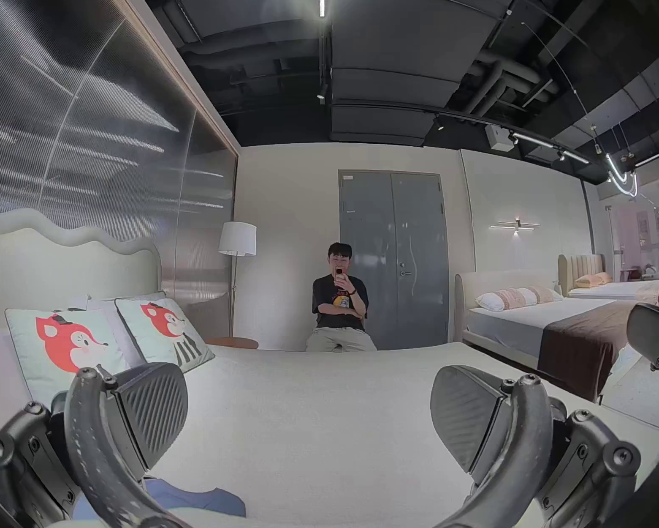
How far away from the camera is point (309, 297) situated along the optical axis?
288.0 cm

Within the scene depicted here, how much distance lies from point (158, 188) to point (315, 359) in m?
1.574

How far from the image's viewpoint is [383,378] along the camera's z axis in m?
0.925

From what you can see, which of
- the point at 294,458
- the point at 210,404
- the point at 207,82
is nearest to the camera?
the point at 294,458

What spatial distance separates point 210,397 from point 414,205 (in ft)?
9.960

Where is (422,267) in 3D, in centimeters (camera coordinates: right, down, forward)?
(120.3, 5.5, 295.8)

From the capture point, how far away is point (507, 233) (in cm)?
297.8

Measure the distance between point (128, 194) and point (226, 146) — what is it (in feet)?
6.053

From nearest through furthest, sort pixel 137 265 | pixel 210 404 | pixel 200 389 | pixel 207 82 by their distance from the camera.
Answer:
pixel 210 404, pixel 200 389, pixel 137 265, pixel 207 82

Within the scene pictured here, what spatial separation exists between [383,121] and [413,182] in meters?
0.908

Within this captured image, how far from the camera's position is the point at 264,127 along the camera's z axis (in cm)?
303.6

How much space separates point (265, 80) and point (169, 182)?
7.756 ft

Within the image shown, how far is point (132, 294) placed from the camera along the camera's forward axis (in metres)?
1.040

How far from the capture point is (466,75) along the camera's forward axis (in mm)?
2382

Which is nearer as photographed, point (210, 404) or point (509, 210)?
point (210, 404)

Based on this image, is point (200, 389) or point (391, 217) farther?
point (391, 217)

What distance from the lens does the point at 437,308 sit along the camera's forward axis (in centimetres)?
293.6

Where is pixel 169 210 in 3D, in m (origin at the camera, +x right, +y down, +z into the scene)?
(-1.232, -0.410, 1.556)

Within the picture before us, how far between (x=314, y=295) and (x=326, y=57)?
2073mm

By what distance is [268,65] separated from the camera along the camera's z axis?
8.038ft

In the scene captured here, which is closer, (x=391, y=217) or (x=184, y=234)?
(x=184, y=234)

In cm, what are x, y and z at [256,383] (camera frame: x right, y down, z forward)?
(-28.6, 48.0, 85.7)

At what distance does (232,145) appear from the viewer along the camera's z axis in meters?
2.713
